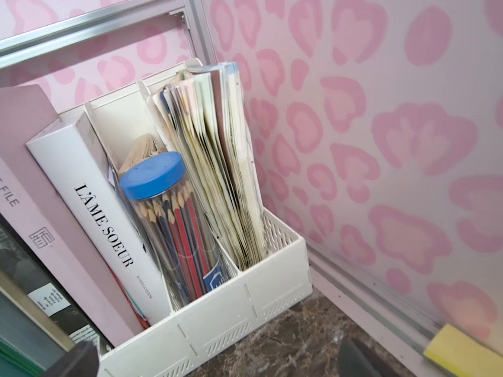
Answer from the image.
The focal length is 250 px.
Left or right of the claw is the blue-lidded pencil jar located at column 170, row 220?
left
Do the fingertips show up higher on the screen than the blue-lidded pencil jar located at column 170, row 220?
no
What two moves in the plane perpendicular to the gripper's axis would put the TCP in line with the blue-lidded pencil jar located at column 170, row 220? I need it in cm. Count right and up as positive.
-4.7, -3.1
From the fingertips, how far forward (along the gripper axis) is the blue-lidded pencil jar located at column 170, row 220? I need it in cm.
16.0
